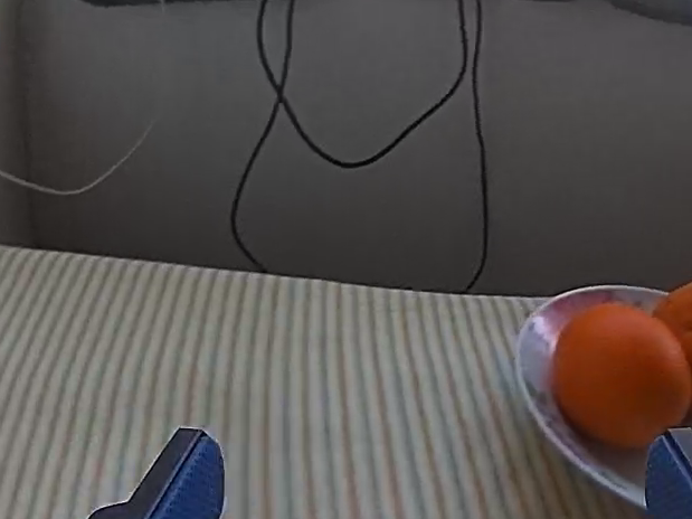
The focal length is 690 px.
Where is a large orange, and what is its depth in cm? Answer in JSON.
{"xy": [618, 362], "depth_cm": 30.1}
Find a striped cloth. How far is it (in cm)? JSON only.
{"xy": [3, 393], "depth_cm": 28.1}
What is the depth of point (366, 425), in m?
0.319
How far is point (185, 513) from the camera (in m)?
0.098
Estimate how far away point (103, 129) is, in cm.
53.2
